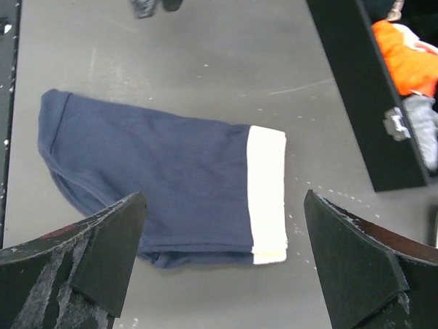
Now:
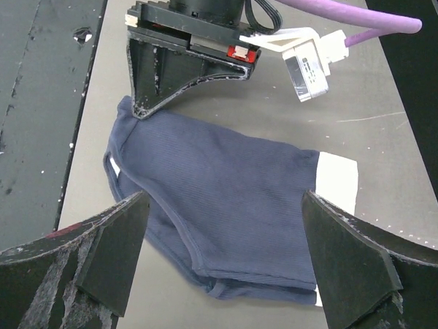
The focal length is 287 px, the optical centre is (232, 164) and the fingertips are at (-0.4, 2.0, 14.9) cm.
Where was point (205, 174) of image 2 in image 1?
[143, 158]
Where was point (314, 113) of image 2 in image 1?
[246, 88]
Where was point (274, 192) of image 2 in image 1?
[210, 168]
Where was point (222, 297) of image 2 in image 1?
[168, 267]
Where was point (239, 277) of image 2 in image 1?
[180, 249]
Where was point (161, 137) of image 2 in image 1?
[94, 126]
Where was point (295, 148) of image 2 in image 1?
[226, 125]
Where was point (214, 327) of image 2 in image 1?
[163, 293]
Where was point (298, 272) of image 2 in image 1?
[235, 238]
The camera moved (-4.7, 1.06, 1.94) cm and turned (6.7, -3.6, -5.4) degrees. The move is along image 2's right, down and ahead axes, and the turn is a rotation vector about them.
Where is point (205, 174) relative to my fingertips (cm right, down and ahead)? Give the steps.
In image 1: (143, 158)
Lens distortion: small
With the camera's turn undone = (143, 158) rotated by (-6.7, 3.6, 5.4) degrees = (162, 184)
Shift in x = 162 - 205 = -43 px
Pixels from centre = 162 - 232 = -70 px
Depth = (focal length × move right - pixels from centre × move ahead) / shift = (287 × (-4.7) - (-70) × 1.94) / (-43) = (-1348.9 - (-135.8)) / (-43) = -1213.1 / (-43) = 28.2 cm
Right of the camera = (x - centre x) × depth / focal length = (205 - 232) × 28.2 / 287 = -2.7 cm
Down from the camera = (y - centre y) × depth / focal length = (174 - 164) × 28.2 / 287 = 1.0 cm
From the fingertips = (right, down, depth) - fingertips = (-2.7, 1.0, 28.2) - (-0.4, 2.0, 14.9) = (-2.3, -1.0, 13.3) cm
If I closed now, would that point be between the fingertips? no
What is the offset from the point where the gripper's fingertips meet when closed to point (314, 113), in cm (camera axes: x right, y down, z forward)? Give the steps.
In image 1: (246, 88)
Lens distortion: small
With the camera's turn undone = (246, 88) rotated by (-6.7, 3.6, 5.4) degrees = (269, 125)
Shift in x = 269 - 314 = -45 px
Pixels from centre = 269 - 232 = 37 px
Depth = (focal length × move right - pixels from centre × move ahead) / shift = (287 × (-4.7) - 37 × 1.94) / (-45) = (-1348.9 - 71.78) / (-45) = -1420.68 / (-45) = 31.6 cm
Right of the camera = (x - centre x) × depth / focal length = (314 - 232) × 31.6 / 287 = 9.0 cm
Down from the camera = (y - centre y) × depth / focal length = (113 - 164) × 31.6 / 287 = -5.6 cm
From the fingertips = (right, down, depth) - fingertips = (9.0, -5.6, 31.6) - (-0.4, 2.0, 14.9) = (9.4, -7.6, 16.7) cm
If I closed now, would that point be between the fingertips? no
